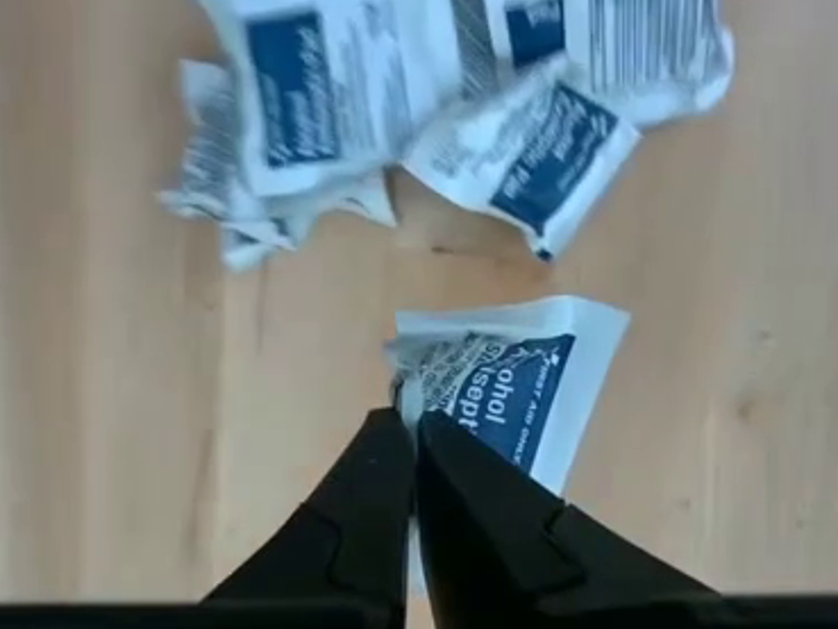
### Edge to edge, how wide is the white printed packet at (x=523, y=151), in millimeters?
41mm

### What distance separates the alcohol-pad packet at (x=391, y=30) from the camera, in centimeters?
18.4cm

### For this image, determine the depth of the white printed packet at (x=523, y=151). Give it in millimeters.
183mm

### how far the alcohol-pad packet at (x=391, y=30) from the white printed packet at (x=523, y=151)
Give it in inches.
1.7in

